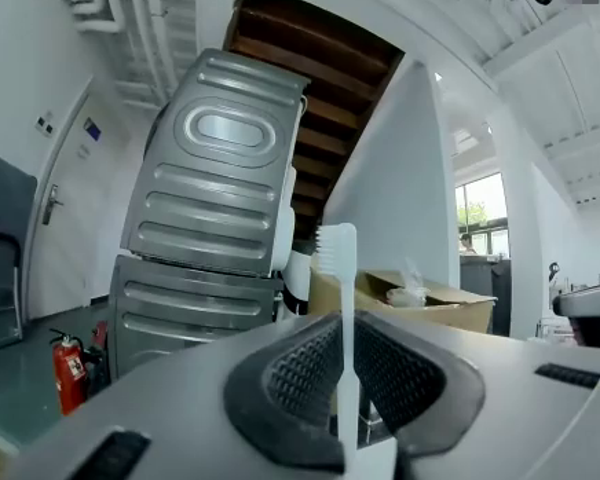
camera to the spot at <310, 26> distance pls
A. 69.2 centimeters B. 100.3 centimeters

B

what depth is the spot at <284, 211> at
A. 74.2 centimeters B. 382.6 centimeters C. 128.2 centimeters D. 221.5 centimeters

A

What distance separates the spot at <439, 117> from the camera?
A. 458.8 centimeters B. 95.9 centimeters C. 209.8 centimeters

B

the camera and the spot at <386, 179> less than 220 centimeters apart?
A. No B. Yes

B

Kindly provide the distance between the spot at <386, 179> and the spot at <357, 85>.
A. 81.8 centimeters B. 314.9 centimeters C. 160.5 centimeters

A

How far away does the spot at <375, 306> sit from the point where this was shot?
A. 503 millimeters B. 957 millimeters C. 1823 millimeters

A

